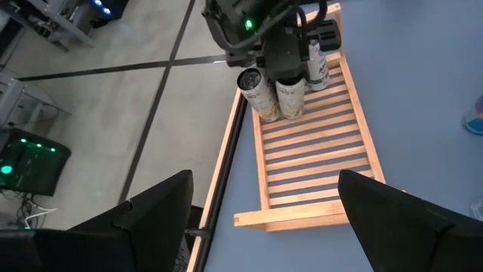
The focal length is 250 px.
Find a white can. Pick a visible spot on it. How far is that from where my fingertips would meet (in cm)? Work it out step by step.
Where the fingertips would meet: pixel (266, 180), depth ≈ 11.0 cm
White can: pixel (290, 88), depth ≈ 46.1 cm
Ahead = object depth - fingertip depth = 46.1 - 11.0 = 35.1 cm
Right of the fingertips ≈ 7.8 cm
Down from the fingertips ≈ -11.3 cm
Straight-line distance = √(ahead² + right² + down²) = √(35.1² + 7.8² + (-11.3)²) = 37.7 cm
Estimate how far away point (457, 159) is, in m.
0.449
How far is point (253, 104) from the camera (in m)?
0.560
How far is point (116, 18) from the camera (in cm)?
319.1
